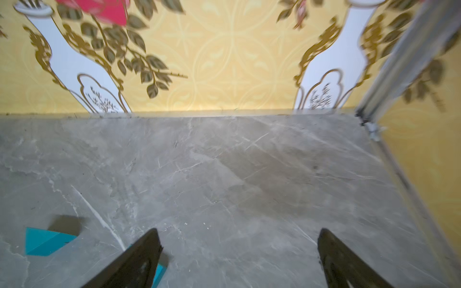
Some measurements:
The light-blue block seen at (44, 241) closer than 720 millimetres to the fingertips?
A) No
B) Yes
B)
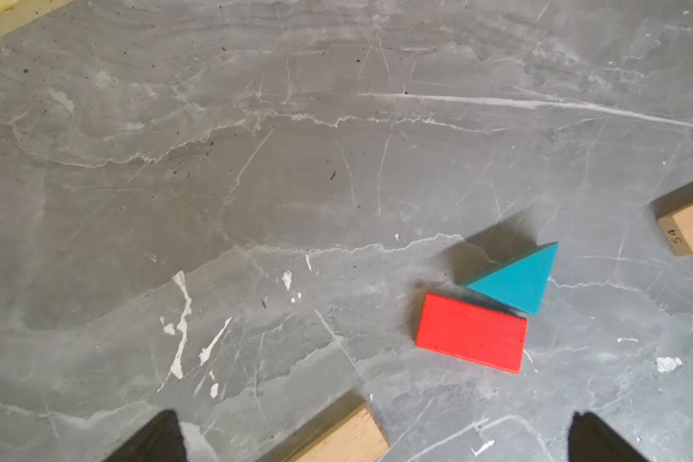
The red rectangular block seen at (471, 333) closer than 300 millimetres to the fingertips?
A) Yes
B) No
A)
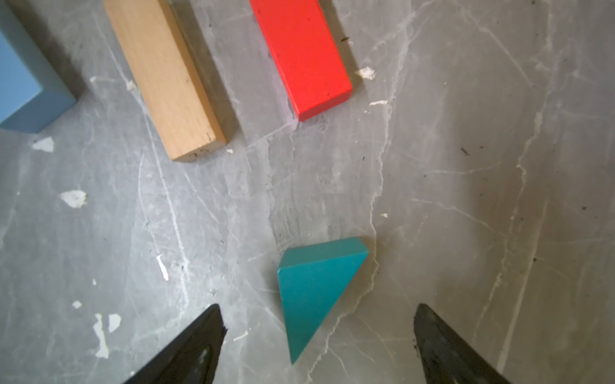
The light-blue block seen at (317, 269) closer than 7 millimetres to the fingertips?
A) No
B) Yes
A)
